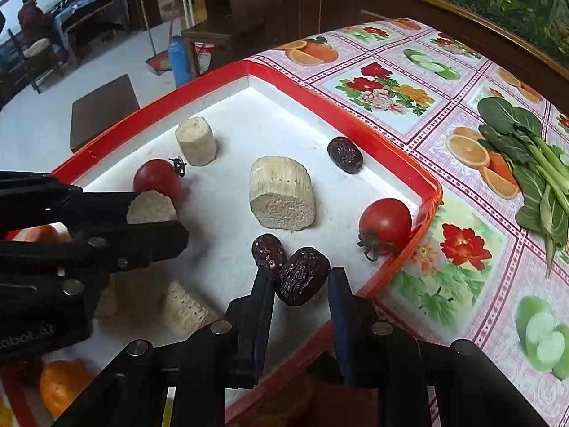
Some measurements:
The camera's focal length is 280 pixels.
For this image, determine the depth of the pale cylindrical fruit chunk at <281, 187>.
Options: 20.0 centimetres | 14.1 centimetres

14.1 centimetres

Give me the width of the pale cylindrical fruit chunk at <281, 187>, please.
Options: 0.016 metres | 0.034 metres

0.034 metres

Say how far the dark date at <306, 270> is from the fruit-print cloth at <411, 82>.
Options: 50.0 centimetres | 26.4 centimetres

26.4 centimetres

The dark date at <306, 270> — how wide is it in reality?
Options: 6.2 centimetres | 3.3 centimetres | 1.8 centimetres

1.8 centimetres

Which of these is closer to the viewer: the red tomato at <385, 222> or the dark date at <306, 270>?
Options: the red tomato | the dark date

the dark date

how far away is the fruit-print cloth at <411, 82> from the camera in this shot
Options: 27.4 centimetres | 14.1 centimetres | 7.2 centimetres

27.4 centimetres

